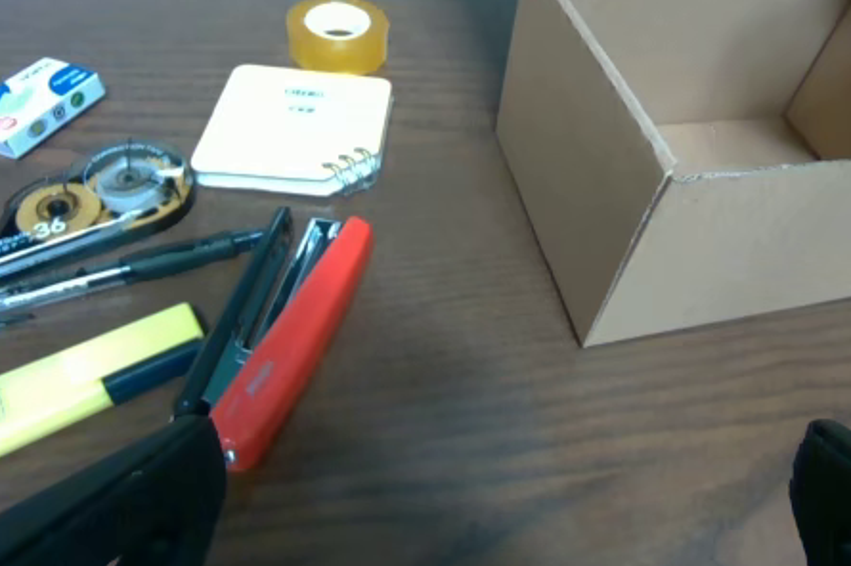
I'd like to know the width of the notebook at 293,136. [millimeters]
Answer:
80 mm.
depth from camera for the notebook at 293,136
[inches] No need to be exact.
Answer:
11 in.
